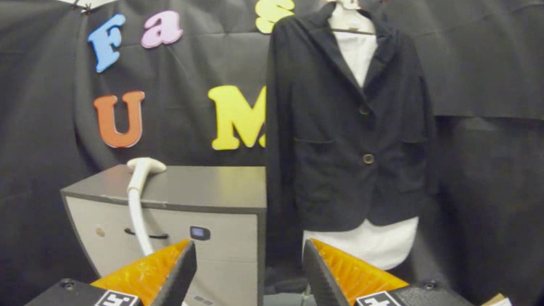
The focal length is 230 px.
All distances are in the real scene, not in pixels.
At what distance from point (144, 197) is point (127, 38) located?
37.46 inches

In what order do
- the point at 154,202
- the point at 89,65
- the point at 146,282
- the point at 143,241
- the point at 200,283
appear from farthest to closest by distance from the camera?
the point at 89,65, the point at 200,283, the point at 154,202, the point at 143,241, the point at 146,282

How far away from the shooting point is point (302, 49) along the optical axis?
489mm

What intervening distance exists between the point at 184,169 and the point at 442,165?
2.956 ft

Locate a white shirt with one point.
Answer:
(373, 243)

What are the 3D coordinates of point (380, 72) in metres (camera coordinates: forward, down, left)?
(0.480, -0.215, -0.259)

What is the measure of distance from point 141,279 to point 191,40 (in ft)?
3.483

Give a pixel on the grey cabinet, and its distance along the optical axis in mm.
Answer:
(220, 192), 491 mm

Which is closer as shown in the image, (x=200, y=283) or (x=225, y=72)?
(x=200, y=283)

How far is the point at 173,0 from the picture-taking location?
0.813 m

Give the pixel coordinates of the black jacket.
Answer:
(347, 120)

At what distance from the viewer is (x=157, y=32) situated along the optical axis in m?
0.846

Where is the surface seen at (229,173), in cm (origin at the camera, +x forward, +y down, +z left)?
(64.5, 6.6, 11.8)

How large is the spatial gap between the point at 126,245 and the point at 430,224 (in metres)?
1.077

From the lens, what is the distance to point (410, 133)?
49.3 centimetres

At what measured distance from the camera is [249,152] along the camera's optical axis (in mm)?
989

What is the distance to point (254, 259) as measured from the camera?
1.479 feet

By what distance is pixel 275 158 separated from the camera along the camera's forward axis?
21.33 inches

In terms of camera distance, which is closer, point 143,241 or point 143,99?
point 143,241

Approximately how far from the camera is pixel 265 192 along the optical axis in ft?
1.645
